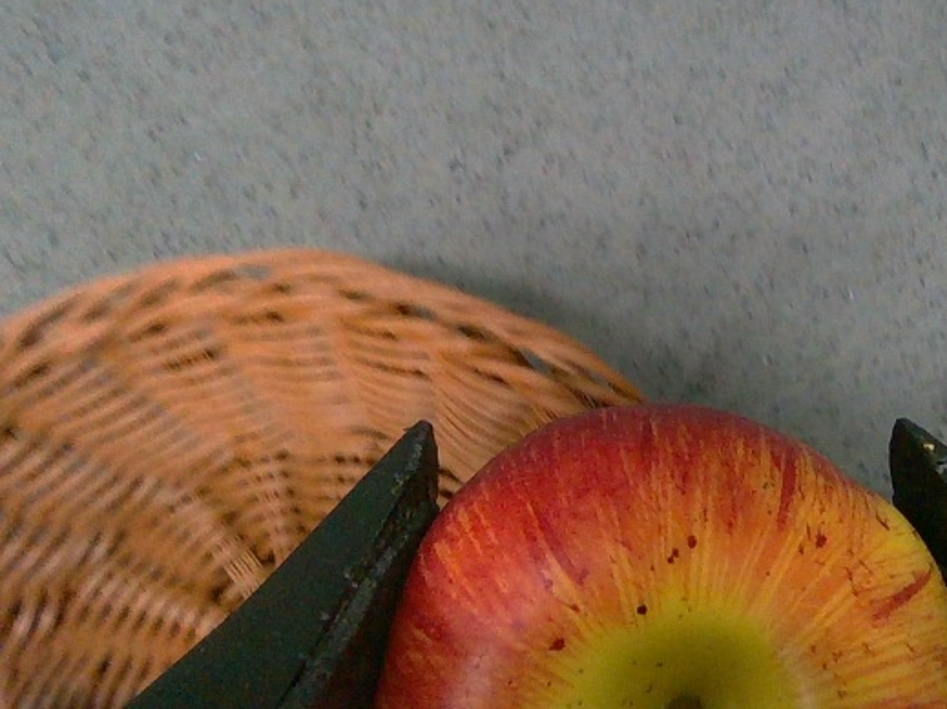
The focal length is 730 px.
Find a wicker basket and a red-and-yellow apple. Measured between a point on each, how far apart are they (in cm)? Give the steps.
Wicker basket: at (196, 407), depth ~ 18.0 cm
Red-and-yellow apple: at (654, 554), depth ~ 6.9 cm
Gap in the image plane ~ 10.3 cm
Depth gap = 18.0 - 6.9 = 11.1 cm
Distance = sqrt(gap in the image plane**2 + depth gap**2) = sqrt(10.3**2 + 11.1**2) = 15.1 cm
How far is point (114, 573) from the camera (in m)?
0.187
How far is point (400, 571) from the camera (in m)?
0.080
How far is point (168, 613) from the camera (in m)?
0.186
